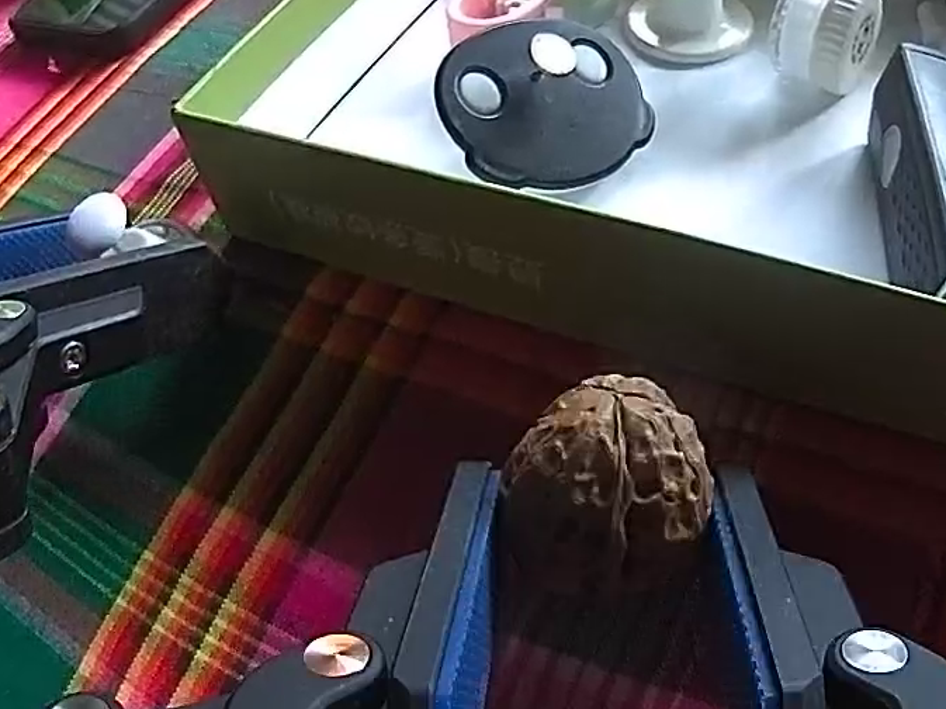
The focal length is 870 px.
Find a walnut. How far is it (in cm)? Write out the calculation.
Location: (610, 493)
Edge pixels: (604, 596), (610, 376)
Apparent span = √((610 - 604)² + (596 - 376)²) = 220 px
Physical span ≈ 2.8 cm
Distance from the camera = focal length × physical span / apparent span = 870 × 2.8 / 220 = 11.1 cm
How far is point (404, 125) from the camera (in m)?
0.20
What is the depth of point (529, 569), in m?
0.11
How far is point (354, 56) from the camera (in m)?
0.21
